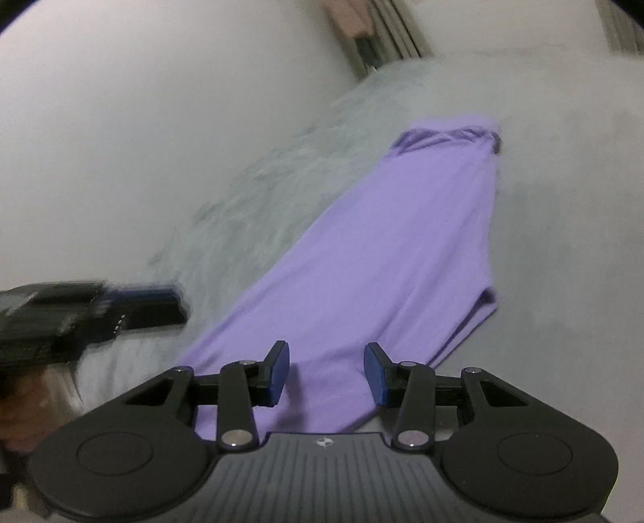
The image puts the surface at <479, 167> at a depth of 24.8 centimetres.
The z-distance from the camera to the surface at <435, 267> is 18.9 centimetres.
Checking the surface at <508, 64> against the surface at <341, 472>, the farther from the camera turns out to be the surface at <508, 64>.
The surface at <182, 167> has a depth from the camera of 111.7 centimetres.
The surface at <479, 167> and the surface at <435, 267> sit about 13.8 centimetres from each other.
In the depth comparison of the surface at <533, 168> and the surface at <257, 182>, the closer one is the surface at <533, 168>.
